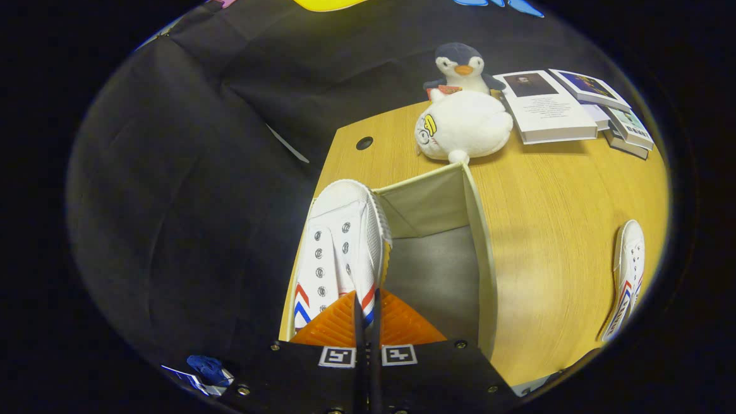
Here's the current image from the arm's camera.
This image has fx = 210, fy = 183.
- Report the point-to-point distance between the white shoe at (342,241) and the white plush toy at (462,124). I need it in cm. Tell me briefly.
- Approximately 30.6 cm.
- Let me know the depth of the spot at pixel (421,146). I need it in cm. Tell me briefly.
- The camera is 40.1 cm from the spot at pixel (421,146).
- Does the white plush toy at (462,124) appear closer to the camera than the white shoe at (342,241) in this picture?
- no
